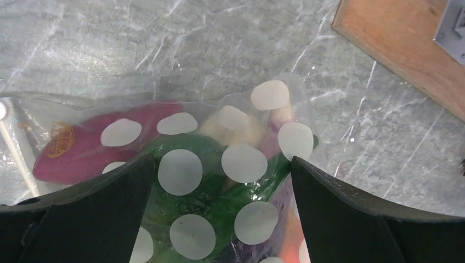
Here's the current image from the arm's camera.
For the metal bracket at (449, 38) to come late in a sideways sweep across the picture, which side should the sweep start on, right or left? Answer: Left.
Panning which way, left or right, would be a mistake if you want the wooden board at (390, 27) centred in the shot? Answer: Left.
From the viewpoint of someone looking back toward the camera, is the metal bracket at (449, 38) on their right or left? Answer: Left.
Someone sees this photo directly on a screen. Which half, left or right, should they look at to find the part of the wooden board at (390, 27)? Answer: Right.
